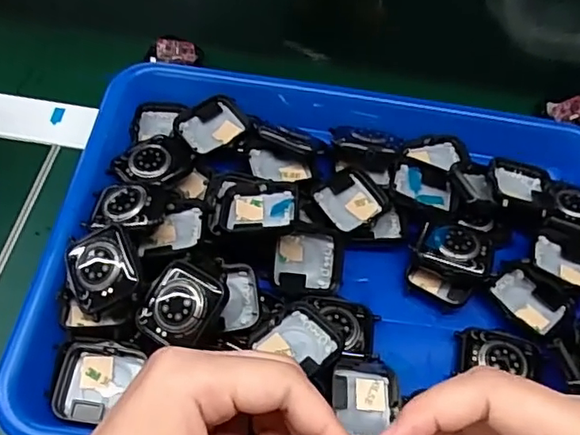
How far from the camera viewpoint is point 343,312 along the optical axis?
29.4 centimetres

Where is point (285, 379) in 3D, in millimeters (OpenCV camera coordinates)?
(-2, 58, 196)

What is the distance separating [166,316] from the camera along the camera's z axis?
25.9cm

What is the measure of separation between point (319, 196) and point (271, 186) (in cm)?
3.2

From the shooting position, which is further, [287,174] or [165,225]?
[287,174]

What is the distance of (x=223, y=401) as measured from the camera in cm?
18.5

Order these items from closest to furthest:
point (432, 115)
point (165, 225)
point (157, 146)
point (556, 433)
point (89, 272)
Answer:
point (556, 433) < point (89, 272) < point (165, 225) < point (157, 146) < point (432, 115)

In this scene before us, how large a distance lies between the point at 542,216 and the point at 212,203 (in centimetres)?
18.9

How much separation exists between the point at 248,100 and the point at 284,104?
0.025 m

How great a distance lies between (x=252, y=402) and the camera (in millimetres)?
190

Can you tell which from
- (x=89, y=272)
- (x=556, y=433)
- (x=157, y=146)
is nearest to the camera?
(x=556, y=433)

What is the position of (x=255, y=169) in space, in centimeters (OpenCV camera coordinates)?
(-2.1, -2.9, 34.0)

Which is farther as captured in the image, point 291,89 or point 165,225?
point 291,89

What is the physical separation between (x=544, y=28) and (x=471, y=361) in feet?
2.415

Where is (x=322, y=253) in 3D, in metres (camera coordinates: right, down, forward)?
(0.018, 0.021, 0.313)

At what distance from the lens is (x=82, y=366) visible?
258 millimetres

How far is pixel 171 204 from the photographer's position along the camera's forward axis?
301 millimetres

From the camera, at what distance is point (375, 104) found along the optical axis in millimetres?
396

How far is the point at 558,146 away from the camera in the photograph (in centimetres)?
38.2

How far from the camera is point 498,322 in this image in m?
0.304

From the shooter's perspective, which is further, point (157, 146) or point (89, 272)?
point (157, 146)
